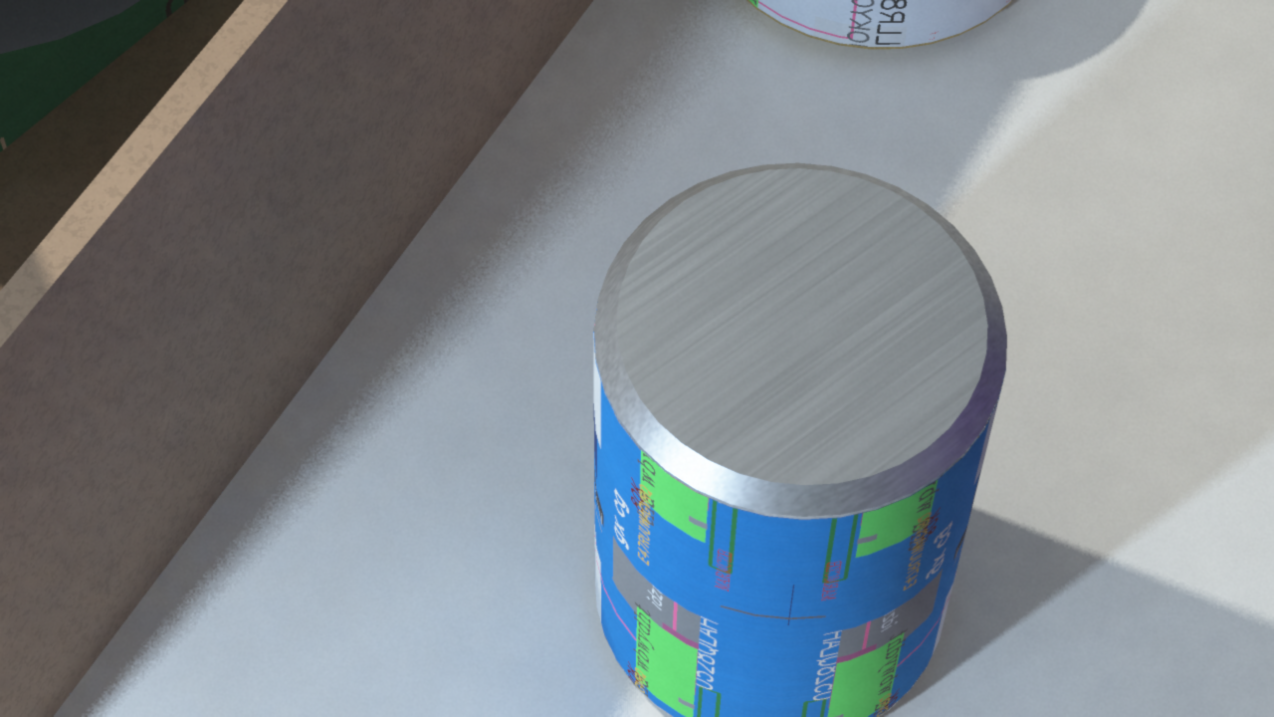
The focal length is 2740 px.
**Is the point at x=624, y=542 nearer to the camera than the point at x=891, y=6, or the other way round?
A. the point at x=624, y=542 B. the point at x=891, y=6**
A. the point at x=624, y=542

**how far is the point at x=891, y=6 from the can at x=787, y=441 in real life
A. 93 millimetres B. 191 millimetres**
B. 191 millimetres

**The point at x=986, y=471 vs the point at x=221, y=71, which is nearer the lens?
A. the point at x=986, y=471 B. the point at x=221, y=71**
B. the point at x=221, y=71

